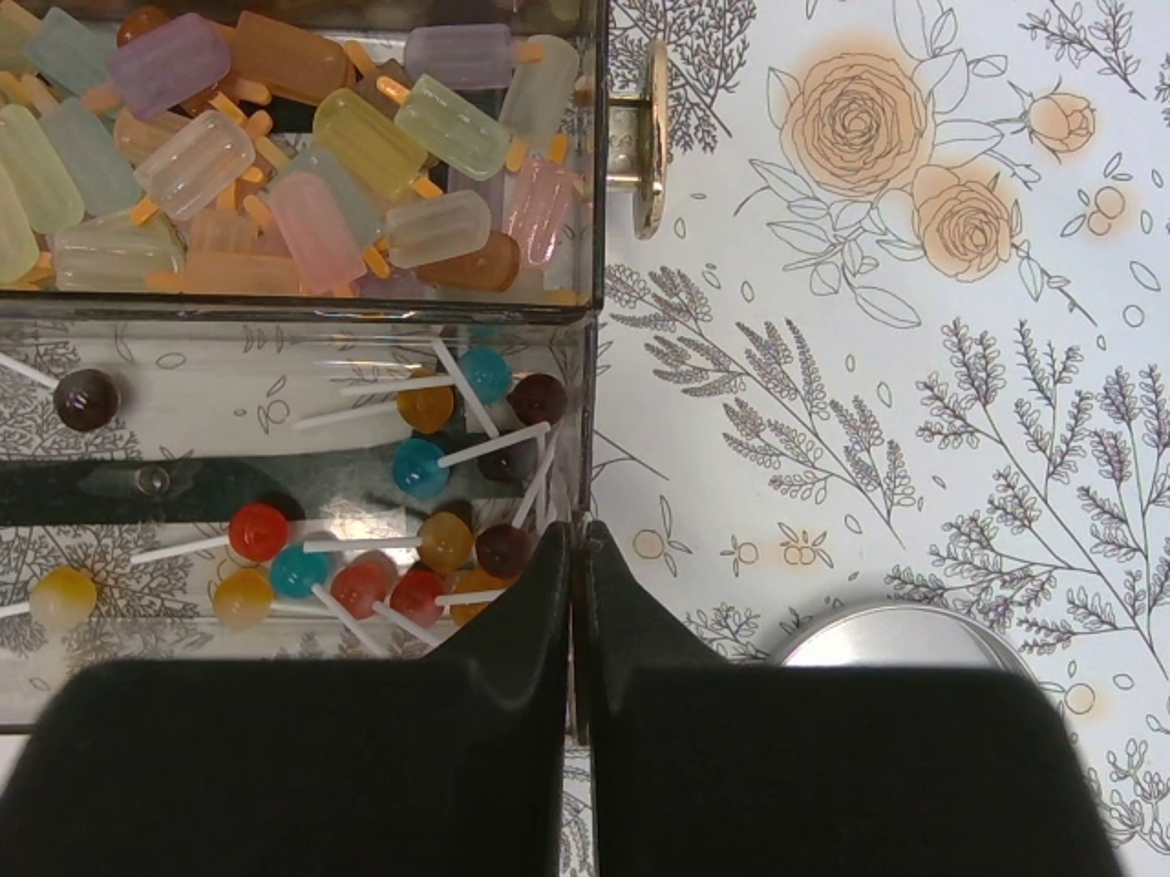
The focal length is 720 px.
Give me the width of the red lollipop at pixel <258, 530>, please. 0.6 inches
